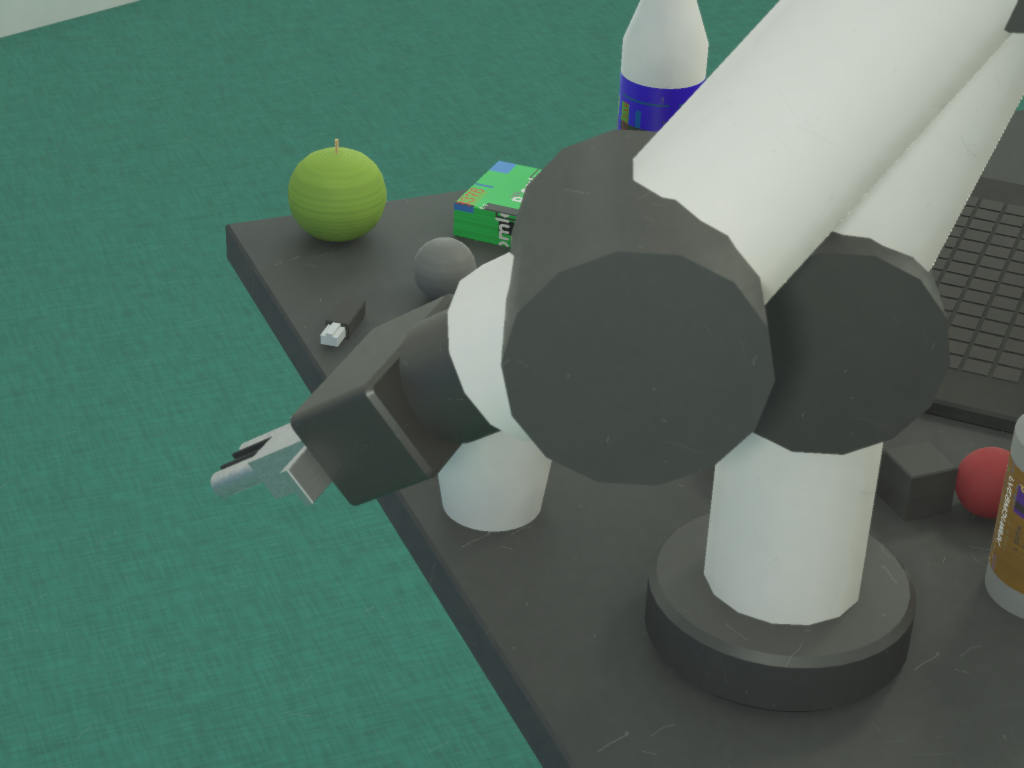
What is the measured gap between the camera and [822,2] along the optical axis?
771mm

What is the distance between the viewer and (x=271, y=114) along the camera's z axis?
380.4 centimetres

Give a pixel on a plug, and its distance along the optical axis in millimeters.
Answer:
(343, 321), 1258 millimeters

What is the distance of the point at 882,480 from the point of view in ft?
3.672

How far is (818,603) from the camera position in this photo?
95.8 centimetres

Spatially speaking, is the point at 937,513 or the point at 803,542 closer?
the point at 803,542

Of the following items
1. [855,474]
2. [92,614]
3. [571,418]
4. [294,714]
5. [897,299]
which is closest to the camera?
[571,418]

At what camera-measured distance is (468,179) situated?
3.577m

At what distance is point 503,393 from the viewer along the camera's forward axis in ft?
2.623

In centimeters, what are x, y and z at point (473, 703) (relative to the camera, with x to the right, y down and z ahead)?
(-4.6, 38.0, 231.0)

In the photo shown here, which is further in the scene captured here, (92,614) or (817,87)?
(92,614)

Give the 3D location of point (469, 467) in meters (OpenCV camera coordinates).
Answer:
(-0.023, 0.045, 1.056)

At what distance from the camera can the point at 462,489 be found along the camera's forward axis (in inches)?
42.09

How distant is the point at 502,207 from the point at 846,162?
0.630m

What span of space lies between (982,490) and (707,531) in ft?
0.563

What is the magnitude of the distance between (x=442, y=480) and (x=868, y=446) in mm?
281

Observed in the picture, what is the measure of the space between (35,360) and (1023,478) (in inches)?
86.54

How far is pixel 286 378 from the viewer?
294.1cm
